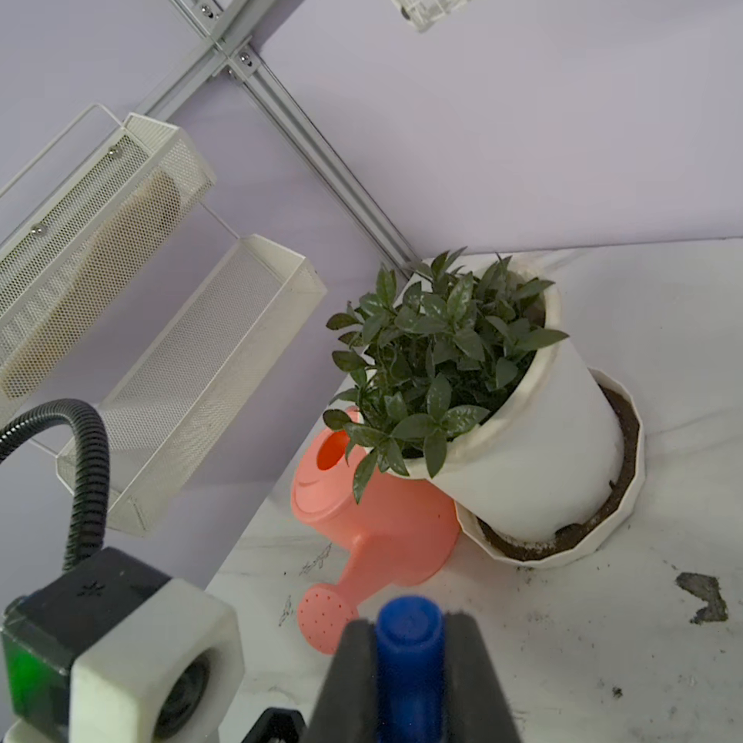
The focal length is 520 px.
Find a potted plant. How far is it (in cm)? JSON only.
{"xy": [519, 383], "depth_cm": 29.9}
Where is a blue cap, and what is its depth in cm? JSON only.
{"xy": [411, 620], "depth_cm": 8.8}
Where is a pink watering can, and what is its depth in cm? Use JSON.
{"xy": [396, 530], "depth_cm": 40.5}
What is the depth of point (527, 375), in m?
0.293
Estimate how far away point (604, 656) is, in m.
0.319
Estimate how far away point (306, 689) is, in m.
0.457
